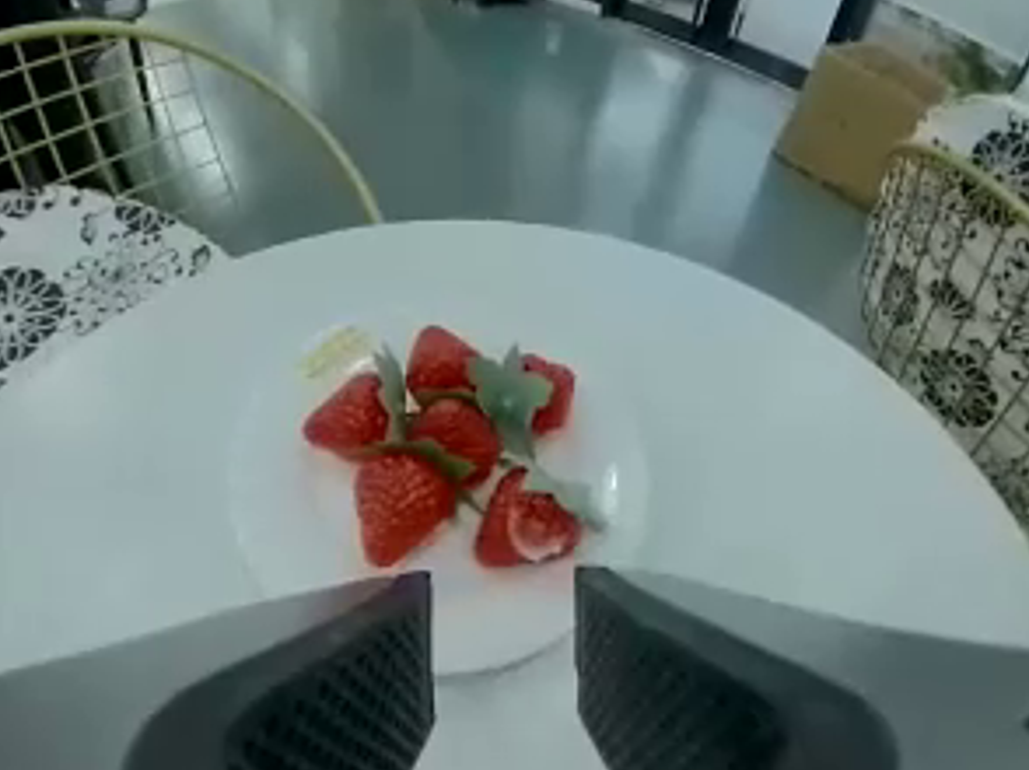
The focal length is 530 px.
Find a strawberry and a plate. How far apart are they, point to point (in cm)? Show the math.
Strawberry: pixel (407, 498), depth ≈ 15.6 cm
Plate: pixel (285, 488), depth ≈ 17.5 cm
Gap in the image plane ≈ 4.8 cm
Depth gap = 17.5 - 15.6 = 1.9 cm
Total distance = √(gap in the image plane² + depth gap²) = √(4.8² + 1.9²) = 5.2 cm
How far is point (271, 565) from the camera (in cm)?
15.6
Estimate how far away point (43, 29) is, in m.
0.348
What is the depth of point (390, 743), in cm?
9.3
